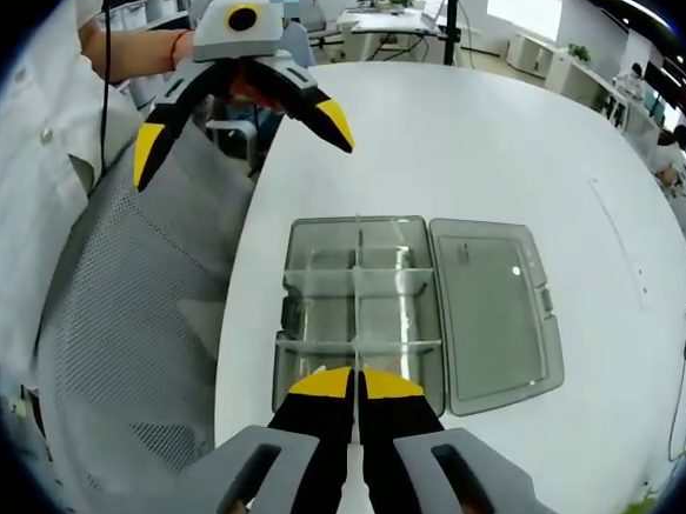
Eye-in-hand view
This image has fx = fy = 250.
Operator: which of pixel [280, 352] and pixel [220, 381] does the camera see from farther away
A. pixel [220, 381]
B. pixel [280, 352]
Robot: A.
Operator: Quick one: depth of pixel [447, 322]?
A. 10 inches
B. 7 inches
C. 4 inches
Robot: B.
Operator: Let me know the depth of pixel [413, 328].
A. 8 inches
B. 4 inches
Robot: A.
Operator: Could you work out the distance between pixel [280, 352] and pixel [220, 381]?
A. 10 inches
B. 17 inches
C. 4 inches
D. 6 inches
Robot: C.
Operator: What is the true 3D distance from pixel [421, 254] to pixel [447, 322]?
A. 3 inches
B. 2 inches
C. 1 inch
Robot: A.
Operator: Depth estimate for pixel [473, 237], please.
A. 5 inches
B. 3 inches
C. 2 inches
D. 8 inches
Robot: D.
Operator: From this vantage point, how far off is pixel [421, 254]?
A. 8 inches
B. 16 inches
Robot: A.
